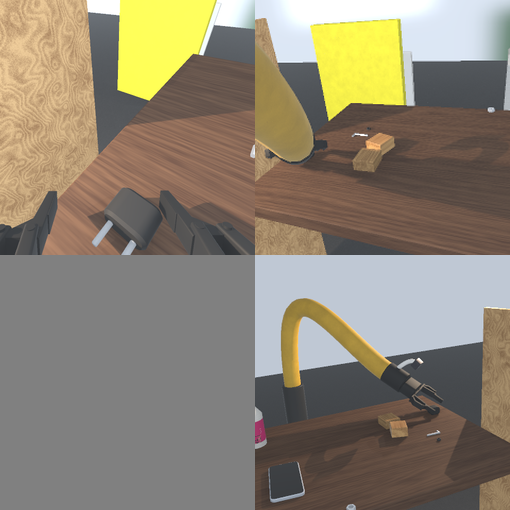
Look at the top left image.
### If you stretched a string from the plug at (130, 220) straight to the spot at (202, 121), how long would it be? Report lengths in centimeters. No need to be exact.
16 cm

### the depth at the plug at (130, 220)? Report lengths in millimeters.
117 mm

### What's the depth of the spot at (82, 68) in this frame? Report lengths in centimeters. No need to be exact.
53 cm

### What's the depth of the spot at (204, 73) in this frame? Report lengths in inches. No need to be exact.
13 in

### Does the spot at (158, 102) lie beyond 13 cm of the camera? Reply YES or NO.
YES

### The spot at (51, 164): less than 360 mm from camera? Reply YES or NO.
NO

